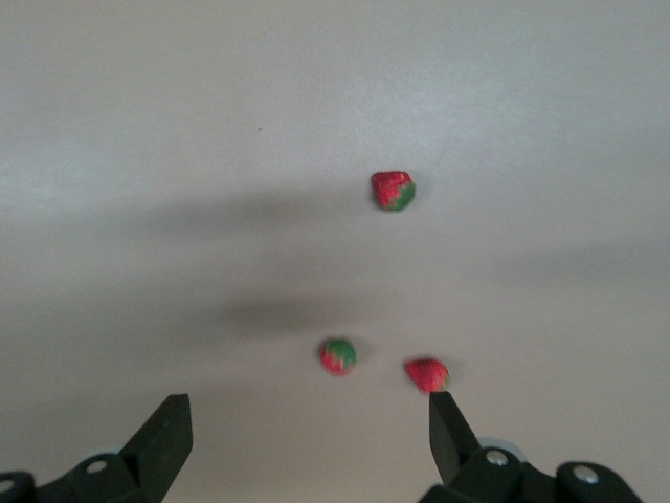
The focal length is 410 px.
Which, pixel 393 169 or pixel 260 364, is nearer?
pixel 393 169

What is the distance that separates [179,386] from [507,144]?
1.196 feet

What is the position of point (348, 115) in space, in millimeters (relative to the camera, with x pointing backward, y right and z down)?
(-327, 8, -111)

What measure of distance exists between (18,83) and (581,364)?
54.3 centimetres

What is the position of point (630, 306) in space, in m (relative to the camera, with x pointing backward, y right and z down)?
(-0.355, 0.260, 0.047)

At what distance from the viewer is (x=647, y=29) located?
0.307 meters

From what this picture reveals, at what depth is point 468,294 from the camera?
35.7 cm

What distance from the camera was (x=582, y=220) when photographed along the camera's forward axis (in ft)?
1.116

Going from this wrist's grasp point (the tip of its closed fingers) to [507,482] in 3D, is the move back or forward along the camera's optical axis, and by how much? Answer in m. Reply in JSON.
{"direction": "back", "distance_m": 0.069}

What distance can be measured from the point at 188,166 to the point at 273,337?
16.8 cm

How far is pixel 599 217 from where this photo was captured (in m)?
0.339

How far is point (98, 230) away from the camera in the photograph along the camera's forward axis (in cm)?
35.4

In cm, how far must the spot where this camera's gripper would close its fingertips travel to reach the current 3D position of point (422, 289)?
21.3

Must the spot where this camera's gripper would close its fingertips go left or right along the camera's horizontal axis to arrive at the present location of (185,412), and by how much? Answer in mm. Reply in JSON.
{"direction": "left", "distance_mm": 45}

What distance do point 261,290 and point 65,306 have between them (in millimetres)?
184

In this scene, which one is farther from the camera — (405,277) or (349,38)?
(405,277)

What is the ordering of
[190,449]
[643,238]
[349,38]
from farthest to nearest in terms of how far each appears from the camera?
[643,238]
[349,38]
[190,449]

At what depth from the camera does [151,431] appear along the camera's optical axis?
12.3cm

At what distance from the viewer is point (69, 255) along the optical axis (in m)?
0.359

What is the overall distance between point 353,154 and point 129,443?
0.877 ft

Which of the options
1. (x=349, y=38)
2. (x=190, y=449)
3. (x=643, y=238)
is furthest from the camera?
(x=643, y=238)

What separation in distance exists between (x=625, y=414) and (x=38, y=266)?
1.836 feet

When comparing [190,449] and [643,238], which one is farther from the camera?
[643,238]

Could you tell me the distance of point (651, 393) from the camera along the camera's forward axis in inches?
14.67

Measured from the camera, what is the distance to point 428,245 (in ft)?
1.142

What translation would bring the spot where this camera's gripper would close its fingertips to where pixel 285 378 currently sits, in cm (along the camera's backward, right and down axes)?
(-21.6, -3.8, 5.8)

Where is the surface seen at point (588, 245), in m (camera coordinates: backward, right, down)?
(-0.345, 0.215, -0.006)
